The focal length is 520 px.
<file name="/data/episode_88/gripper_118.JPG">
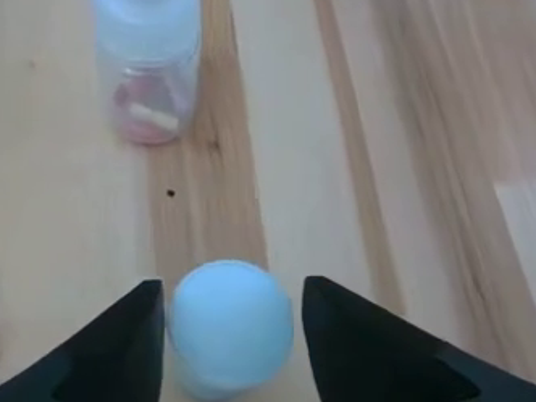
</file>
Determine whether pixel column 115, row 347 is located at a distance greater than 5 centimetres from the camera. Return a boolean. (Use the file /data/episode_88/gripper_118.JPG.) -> true
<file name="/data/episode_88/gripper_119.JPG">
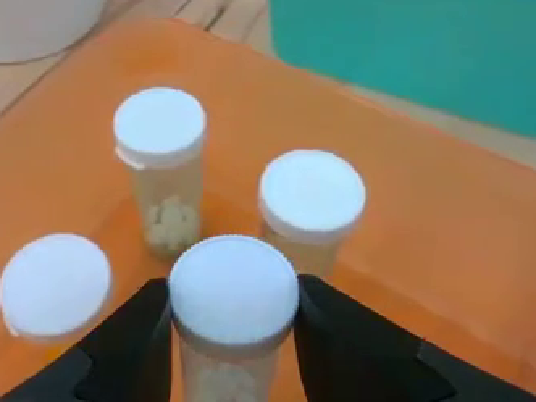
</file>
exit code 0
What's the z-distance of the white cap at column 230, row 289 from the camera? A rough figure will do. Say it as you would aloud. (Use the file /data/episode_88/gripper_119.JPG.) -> ten centimetres
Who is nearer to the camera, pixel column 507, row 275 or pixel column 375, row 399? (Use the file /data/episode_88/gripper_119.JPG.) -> pixel column 375, row 399
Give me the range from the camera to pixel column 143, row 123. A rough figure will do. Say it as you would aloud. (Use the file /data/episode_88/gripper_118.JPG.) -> eighteen centimetres
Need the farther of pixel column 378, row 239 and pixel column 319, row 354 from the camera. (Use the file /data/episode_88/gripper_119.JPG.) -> pixel column 378, row 239
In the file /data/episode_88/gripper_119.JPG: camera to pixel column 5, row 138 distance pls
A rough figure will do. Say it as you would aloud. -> fourteen centimetres
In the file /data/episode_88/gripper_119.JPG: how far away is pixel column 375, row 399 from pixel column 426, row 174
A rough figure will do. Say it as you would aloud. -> nine centimetres
